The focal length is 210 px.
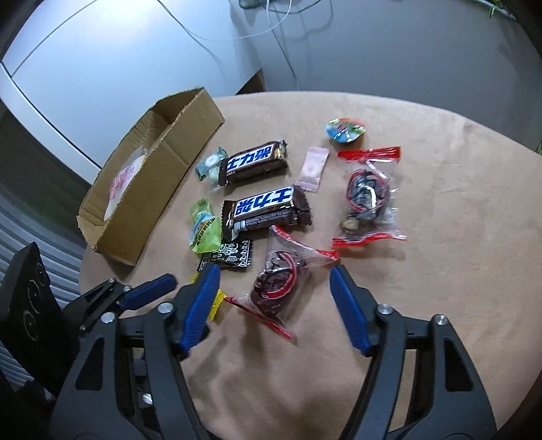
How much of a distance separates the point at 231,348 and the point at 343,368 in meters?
0.088

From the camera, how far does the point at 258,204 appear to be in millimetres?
174

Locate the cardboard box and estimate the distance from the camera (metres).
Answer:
[149,190], 0.212 metres

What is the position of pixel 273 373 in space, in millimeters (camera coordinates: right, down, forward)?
(1, 119, 122)

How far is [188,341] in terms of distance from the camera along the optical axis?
6.4cm

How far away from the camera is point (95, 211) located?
0.269 metres

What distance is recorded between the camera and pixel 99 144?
30.4cm

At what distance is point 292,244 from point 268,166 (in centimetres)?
8.8

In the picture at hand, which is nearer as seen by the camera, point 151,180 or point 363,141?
point 363,141

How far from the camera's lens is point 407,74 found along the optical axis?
412 mm

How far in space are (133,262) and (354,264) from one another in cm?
24.4

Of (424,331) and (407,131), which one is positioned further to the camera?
(407,131)

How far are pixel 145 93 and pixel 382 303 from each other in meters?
0.554

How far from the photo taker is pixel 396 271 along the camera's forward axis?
5.10 inches

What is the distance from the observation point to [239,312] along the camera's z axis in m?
0.154

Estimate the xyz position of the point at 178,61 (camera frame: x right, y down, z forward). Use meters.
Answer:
(-0.240, -0.391, 0.387)

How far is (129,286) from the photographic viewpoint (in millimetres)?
149

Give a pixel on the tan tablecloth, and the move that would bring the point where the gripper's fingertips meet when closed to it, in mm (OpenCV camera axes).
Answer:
[440,271], offset (127, 7, -14)

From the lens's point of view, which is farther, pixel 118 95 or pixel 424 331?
pixel 118 95
